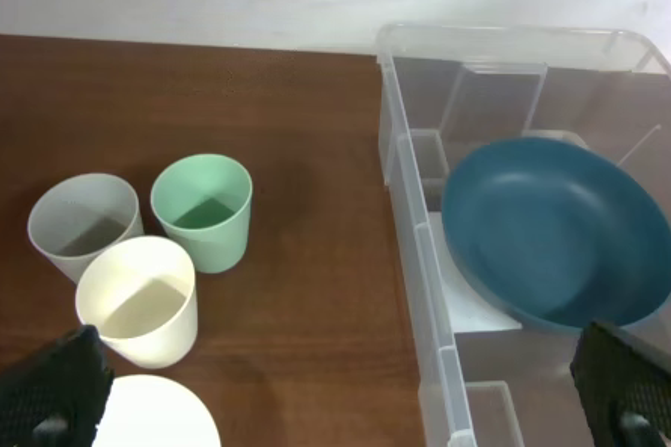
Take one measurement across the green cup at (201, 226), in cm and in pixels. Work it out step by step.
Physical span ≈ 9.6 cm
Opposite edges: (201, 154), (201, 271)
Span in the image = 271 - 154 = 117 px
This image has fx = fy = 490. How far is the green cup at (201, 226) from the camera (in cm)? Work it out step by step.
Depth = focal length · physical span / span in the image = 490 · 9.6 / 117 = 40.2 cm
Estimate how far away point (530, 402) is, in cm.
37.6
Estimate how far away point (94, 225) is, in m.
0.41
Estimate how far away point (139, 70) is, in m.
0.60
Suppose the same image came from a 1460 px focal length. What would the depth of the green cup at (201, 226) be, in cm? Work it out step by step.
Depth = focal length · physical span / span in the image = 1460 · 9.6 / 117 = 119.8 cm
